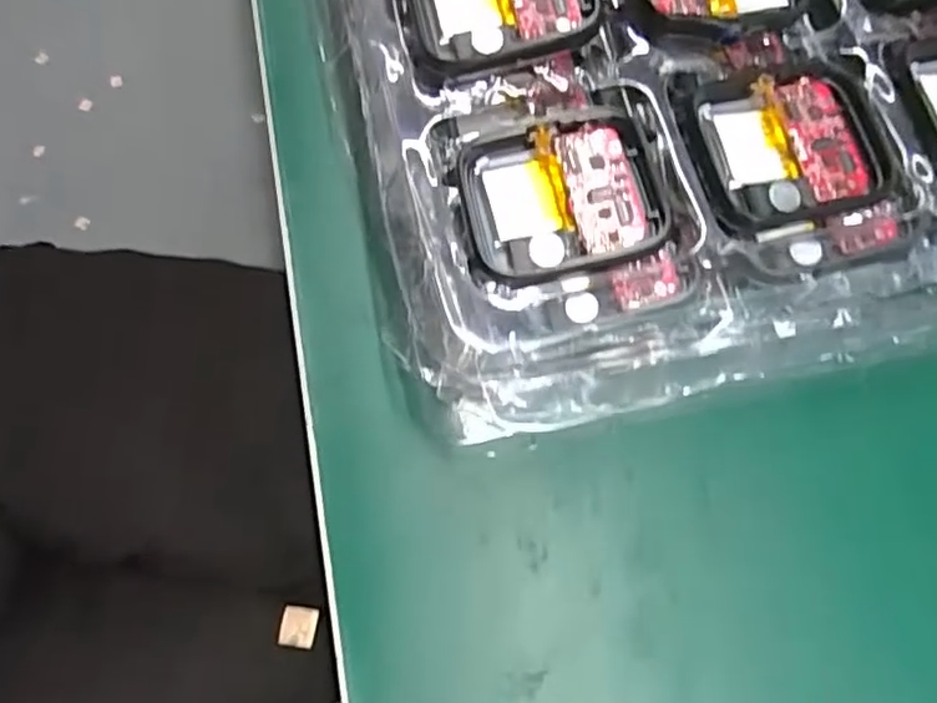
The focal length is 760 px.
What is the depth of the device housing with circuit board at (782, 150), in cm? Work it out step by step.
Endpoints: (696, 166), (872, 131)
True span ≈ 4.2 cm
Span in pixels = √((872 − 696)² + (166 − 131)²) = 179 px
Distance from the camera = focal length × true span / span in pixels = 760 × 4.2 / 179 = 17.8 cm
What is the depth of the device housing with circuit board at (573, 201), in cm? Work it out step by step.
Endpoints: (466, 223), (651, 175)
True span ≈ 4.3 cm
Span in pixels = √((651 − 466)² + (223 − 175)²) = 191 px
Distance from the camera = focal length × true span / span in pixels = 760 × 4.3 / 191 = 17.1 cm
